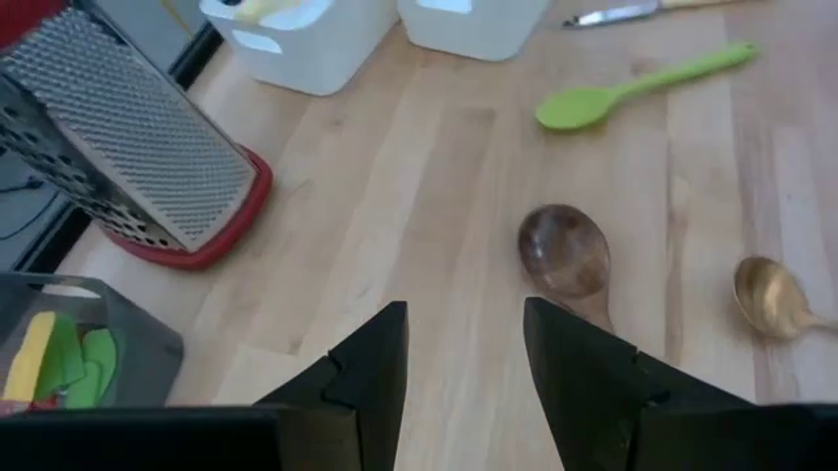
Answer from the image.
Question: Do we move right or left to line up with the grey bin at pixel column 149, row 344?
1: right
2: left
Answer: 2

Question: What is the depth value of the grey bin?
1: 27.7 centimeters
2: 41.4 centimeters
3: 18.5 centimeters
4: 12.3 centimeters
Answer: 1

